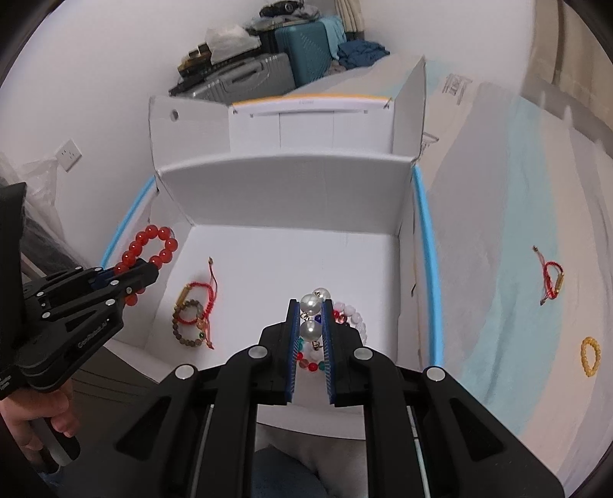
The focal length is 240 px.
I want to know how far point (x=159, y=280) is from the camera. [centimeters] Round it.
It's about 30 centimeters away.
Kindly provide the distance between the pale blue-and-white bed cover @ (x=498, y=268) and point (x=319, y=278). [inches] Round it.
roughly 10 inches
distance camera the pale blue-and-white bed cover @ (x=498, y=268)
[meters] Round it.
Roughly 0.25 meters from the viewpoint.
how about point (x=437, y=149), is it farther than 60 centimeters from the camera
no
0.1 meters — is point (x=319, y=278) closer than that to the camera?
no
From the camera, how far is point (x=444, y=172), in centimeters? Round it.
Approximately 37 centimeters.
